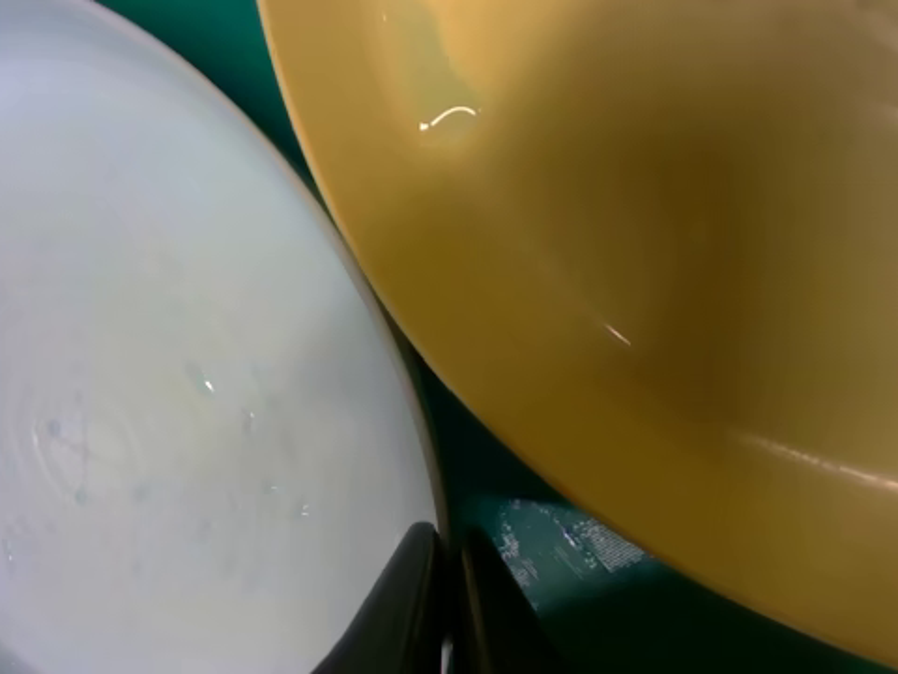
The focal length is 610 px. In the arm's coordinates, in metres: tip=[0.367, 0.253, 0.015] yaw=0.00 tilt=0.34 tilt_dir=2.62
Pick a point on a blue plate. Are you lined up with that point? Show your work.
Blue plate: pixel (131, 377)
Spot straight below the gripper: (472, 503)
Offset right in the image ≈ -0.076 m
Offset up in the image ≈ 0.016 m
Image right, in the arm's axes = (cos(yaw), sin(yaw)) = (cos(0.00), sin(0.00)) = (1.000, 0.000)
Image up, in the arm's axes = (-sin(yaw), cos(yaw)) = (0.000, 1.000)
Move = offset right × image right + offset up × image up = -0.076 × (1.000, 0.000) + 0.016 × (0.000, 1.000) = (-0.076, 0.016) m
New position = tip + move = (0.367, 0.253) + (-0.076, 0.016) = (0.291, 0.269) m
Length of the move = √((-0.076)² + 0.016²) = 0.078 m
Lined up (within 0.02 m)? 0.078 ≥ 0.02, so no
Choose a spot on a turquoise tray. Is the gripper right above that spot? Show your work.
Turquoise tray: pixel (565, 543)
Spot straight below the gripper: (472, 503)
Offset right in the image ≈ 0.017 m
Offset up in the image ≈ -0.006 m
Image right, in the arm's axes = (cos(yaw), sin(yaw)) = (cos(0.00), sin(0.00)) = (1.000, 0.000)
Image up, in the arm's axes = (-sin(yaw), cos(yaw)) = (0.000, 1.000)
Move = offset right × image right + offset up × image up = 0.017 × (1.000, 0.000) + (-0.006) × (0.000, 1.000) = (0.017, -0.006) m
New position = tip + move = (0.367, 0.253) + (0.017, -0.006) = (0.384, 0.247) m
Length of the move = √(0.017² + (-0.006)²) = 0.018 m
Lined up (within 0.02 m)? 0.018 < 0.02, so yes
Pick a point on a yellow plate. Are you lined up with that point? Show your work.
Yellow plate: pixel (693, 281)
Spot straight below the gripper: (472, 503)
Offset right in the image ≈ 0.033 m
Offset up in the image ≈ 0.043 m
Image right, in the arm's axes = (cos(yaw), sin(yaw)) = (cos(0.00), sin(0.00)) = (1.000, 0.000)
Image up, in the arm's axes = (-sin(yaw), cos(yaw)) = (0.000, 1.000)
Move = offset right × image right + offset up × image up = 0.033 × (1.000, 0.000) + 0.043 × (0.000, 1.000) = (0.033, 0.043) m
New position = tip + move = (0.367, 0.253) + (0.033, 0.043) = (0.400, 0.296) m
Length of the move = √(0.033² + 0.043²) = 0.054 m
Lined up (within 0.02 m)? 0.054 ≥ 0.02, so no
